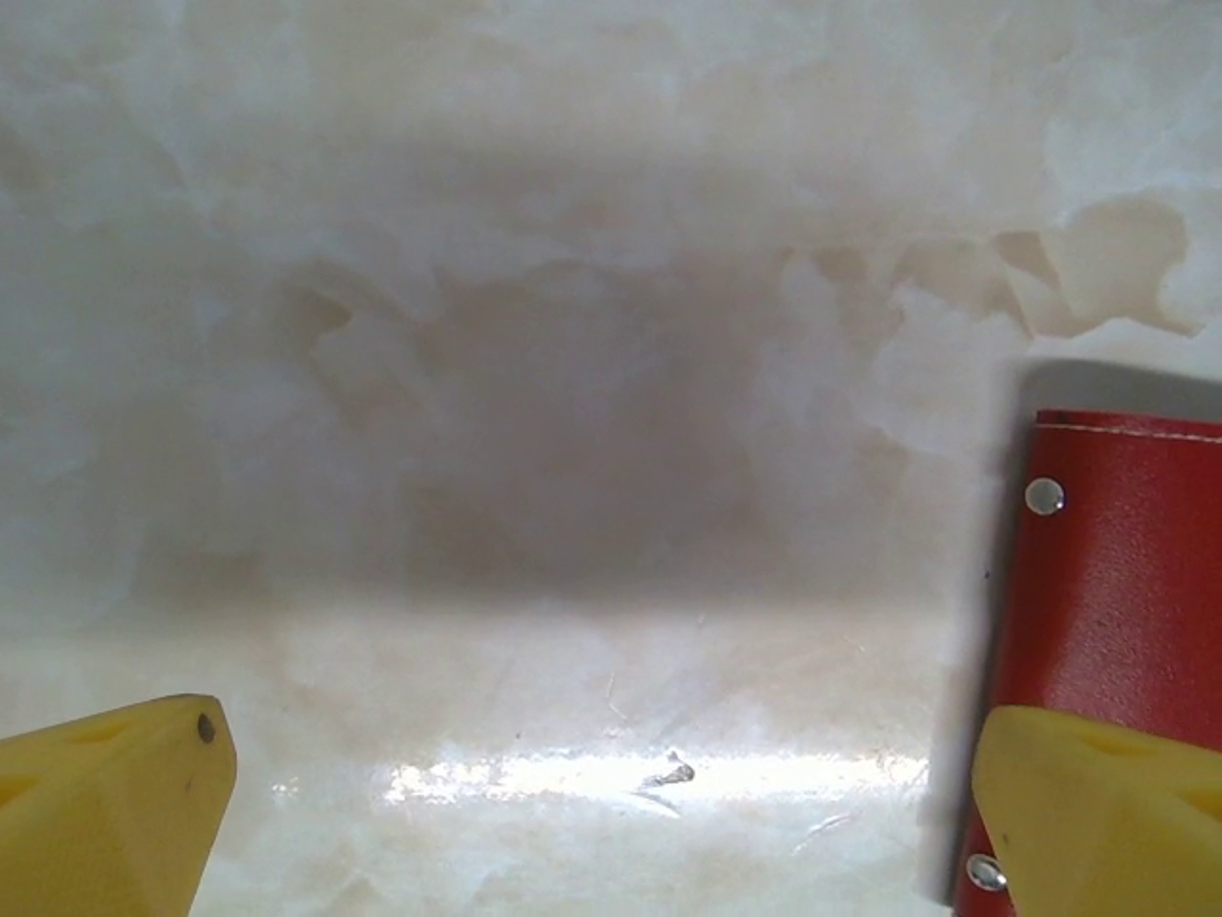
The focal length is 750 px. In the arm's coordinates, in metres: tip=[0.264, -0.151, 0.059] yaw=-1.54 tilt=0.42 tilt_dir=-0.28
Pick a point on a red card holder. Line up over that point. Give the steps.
Red card holder: at (1110, 639)
Going straight down, the gripper lands at: (569, 633)
Error right in the image ≈ 0.097 m
Error up in the image ≈ 0.001 m
Image right, in the arm's axes = (cos(yaw), sin(yaw)) = (cos(-1.54), sin(-1.54)) = (0.031, -1.000)
Image up, in the arm's axes = (-sin(yaw), cos(yaw)) = (1.000, 0.031)
Move = error right × image right + error up × image up = 0.097 × (0.031, -1.000) + 0.001 × (1.000, 0.031) = (0.004, -0.097) m
Target = tip + move = (0.264, -0.151) + (0.004, -0.097) = (0.268, -0.248) m
Length of the move = √(0.004² + (-0.097)²) = 0.097 m
Lined up to begin with (within 0.02 m)? 0.097 ≥ 0.02, so no
